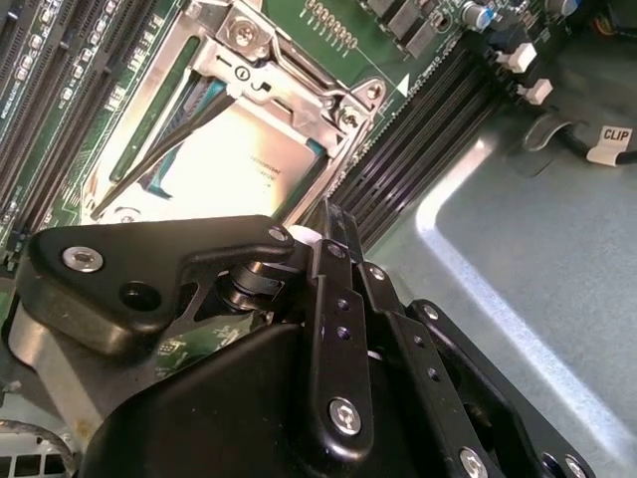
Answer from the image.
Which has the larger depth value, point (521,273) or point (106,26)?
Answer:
Point (521,273), by depth.
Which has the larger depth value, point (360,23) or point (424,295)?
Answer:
Point (424,295), by depth.
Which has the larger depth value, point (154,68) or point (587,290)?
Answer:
Point (587,290), by depth.
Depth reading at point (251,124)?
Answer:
Around 124 millimetres.
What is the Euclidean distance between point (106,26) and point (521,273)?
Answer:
That's roughly 159 millimetres.
